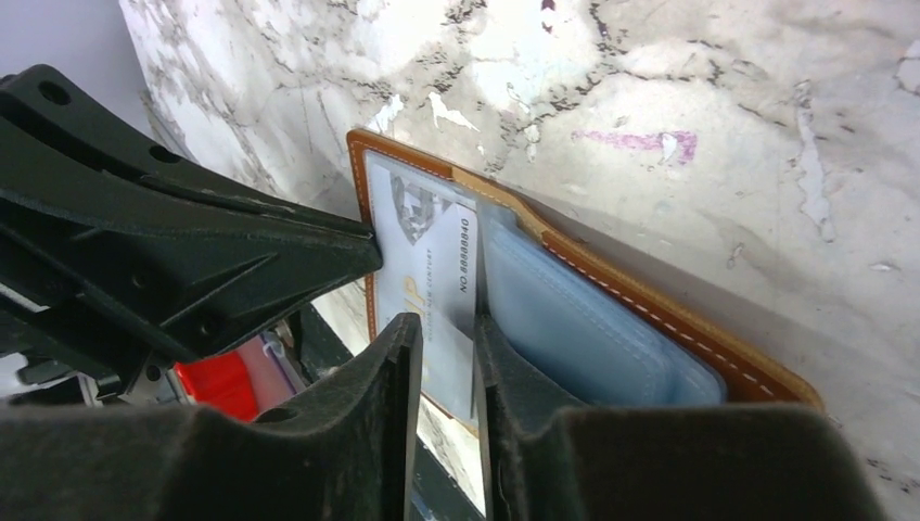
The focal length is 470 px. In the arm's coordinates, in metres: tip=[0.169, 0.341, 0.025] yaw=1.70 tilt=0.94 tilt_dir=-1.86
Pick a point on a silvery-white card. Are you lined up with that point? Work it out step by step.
Silvery-white card: pixel (423, 214)
Spot straight below the gripper: (458, 317)
Error right in the image ≈ -0.016 m
Error up in the image ≈ 0.030 m
Image right, in the arm's axes = (cos(yaw), sin(yaw)) = (cos(1.70), sin(1.70)) = (-0.129, 0.992)
Image up, in the arm's axes = (-sin(yaw), cos(yaw)) = (-0.992, -0.129)
Move = error right × image right + error up × image up = -0.016 × (-0.129, 0.992) + 0.030 × (-0.992, -0.129) = (-0.028, -0.020) m
Target = tip + move = (0.169, 0.341) + (-0.028, -0.020) = (0.141, 0.321) m
Distance to move = √((-0.028)² + (-0.020)²) = 0.034 m
Lined up (within 0.02 m)? 0.034 ≥ 0.02, so no
